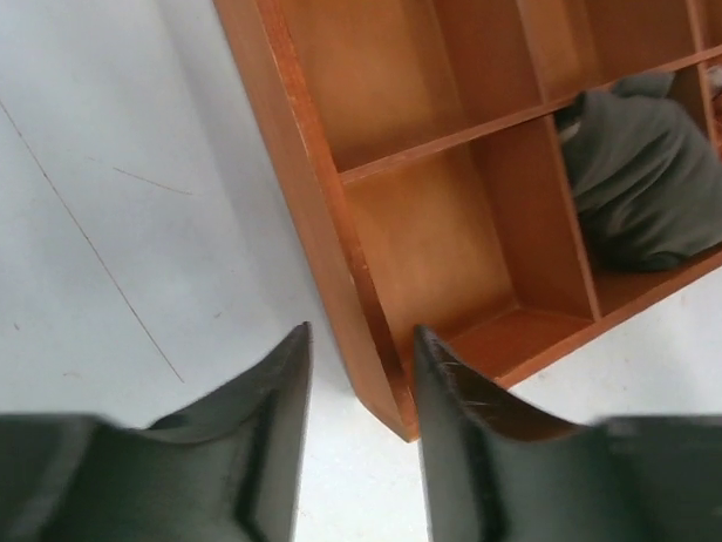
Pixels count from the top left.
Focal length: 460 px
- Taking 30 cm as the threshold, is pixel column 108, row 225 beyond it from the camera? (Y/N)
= N
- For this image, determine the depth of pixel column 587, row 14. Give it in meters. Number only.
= 0.22
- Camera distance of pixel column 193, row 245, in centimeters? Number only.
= 17
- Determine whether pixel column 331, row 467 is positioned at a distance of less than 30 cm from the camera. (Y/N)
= Y
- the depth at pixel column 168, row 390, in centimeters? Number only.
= 17
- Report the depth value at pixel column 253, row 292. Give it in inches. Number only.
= 7
